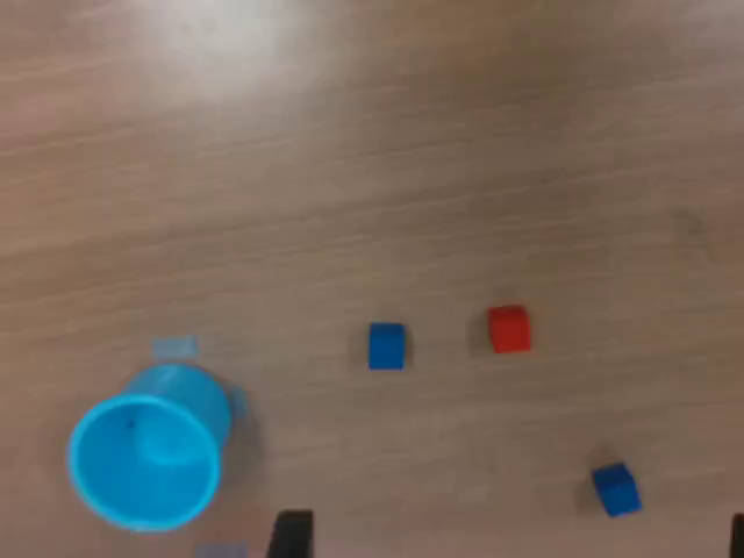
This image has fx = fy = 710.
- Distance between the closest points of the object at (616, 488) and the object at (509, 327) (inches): 4.9
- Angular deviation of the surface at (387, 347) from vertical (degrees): 72
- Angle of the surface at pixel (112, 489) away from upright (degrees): 2
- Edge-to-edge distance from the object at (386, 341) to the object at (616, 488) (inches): 6.9
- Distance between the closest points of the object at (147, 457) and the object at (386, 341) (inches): 4.1
